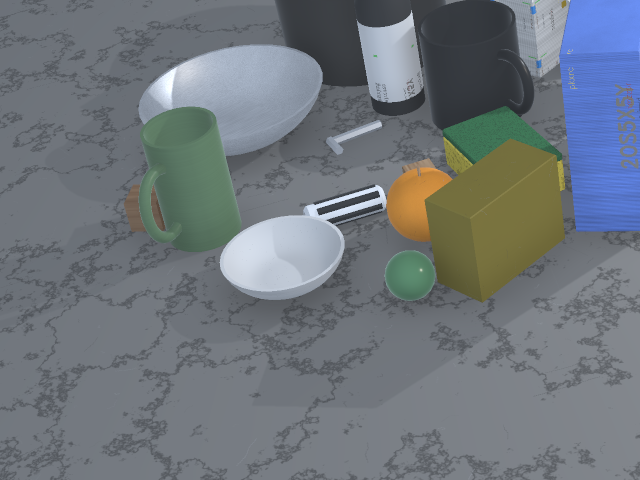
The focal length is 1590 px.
Prompt: Judge whether the mug at (188, 181) lies more than 2 feet away from the camera.
Response: yes

Prompt: Calculate the distance from the hex key at (352, 135) to the ball at (410, 275).
Response: 1 foot

Prompt: Between the ball at (410, 275) and the bowl at (241, 92), which is further from where the shot was taken?
Response: the bowl

Prompt: Find which of the spot at pixel (639, 214) and the hex key at (352, 135) lies farther from the camera.
Response: the hex key at (352, 135)

Prompt: How far does the camera sit from the spot at pixel (228, 114)?
Response: 5 feet

Prompt: What distance is the spot at pixel (630, 296) from the camera at?
Response: 4 feet

Prompt: Of the spot at pixel (140, 104) and the spot at pixel (143, 22), which is a longer way from the camera?
Response: the spot at pixel (143, 22)

